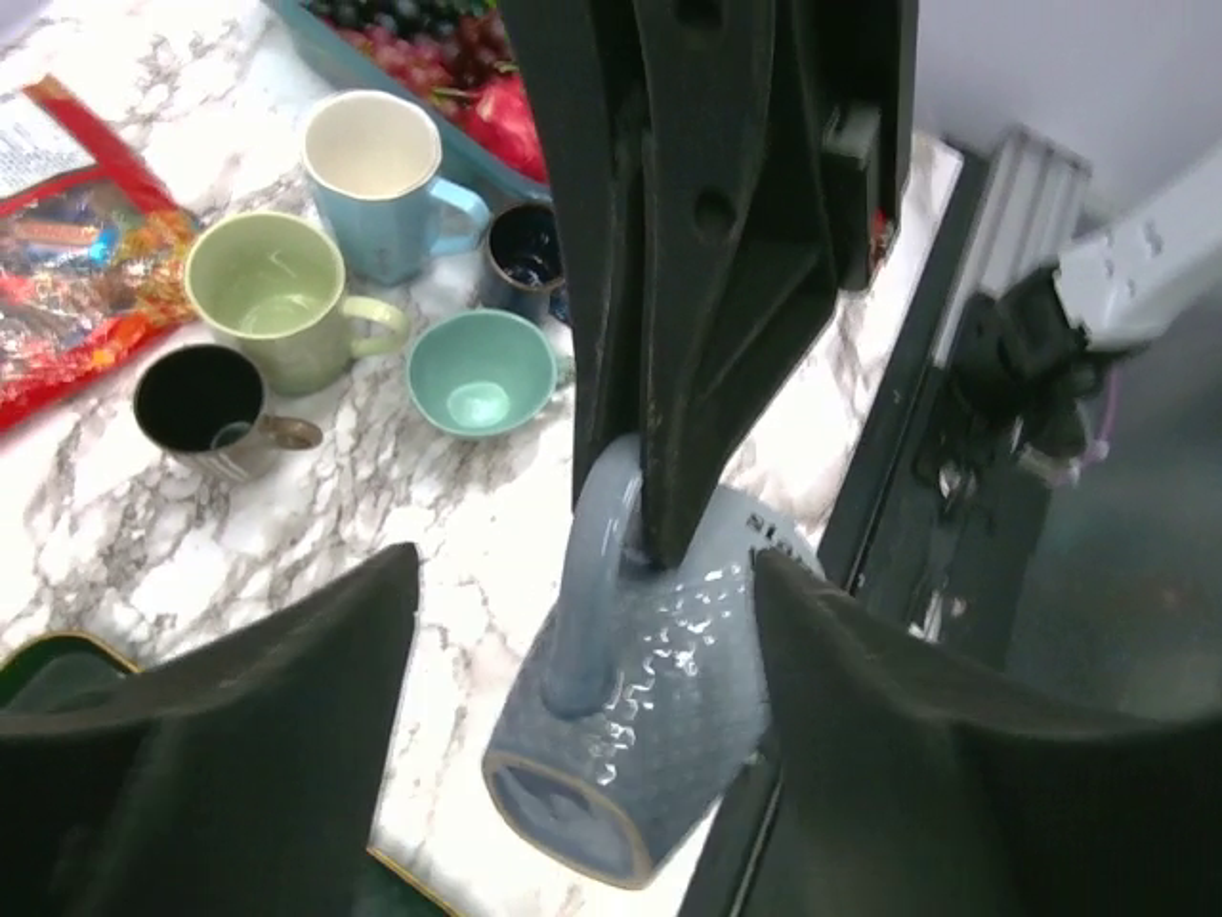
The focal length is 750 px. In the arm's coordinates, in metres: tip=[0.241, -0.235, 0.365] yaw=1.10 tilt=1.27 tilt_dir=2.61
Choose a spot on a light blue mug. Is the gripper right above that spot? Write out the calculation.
Light blue mug: at (379, 169)
Going straight down, the gripper lands at: (577, 572)
Offset right in the picture ≈ -0.105 m
Offset up in the picture ≈ 0.337 m
Picture right, in the arm's axes = (cos(yaw), sin(yaw)) = (cos(1.10), sin(1.10)) = (0.454, 0.891)
Picture up, in the arm's axes = (-sin(yaw), cos(yaw)) = (-0.891, 0.454)
Move = offset right × picture right + offset up × picture up = -0.105 × (0.454, 0.891) + 0.337 × (-0.891, 0.454) = (-0.348, 0.059) m
Goal = tip + move = (0.241, -0.235) + (-0.348, 0.059) = (-0.107, -0.176) m
Distance to move = √((-0.348)² + 0.059²) = 0.353 m
Lined up (within 0.02 m)? 0.353 ≥ 0.02, so no
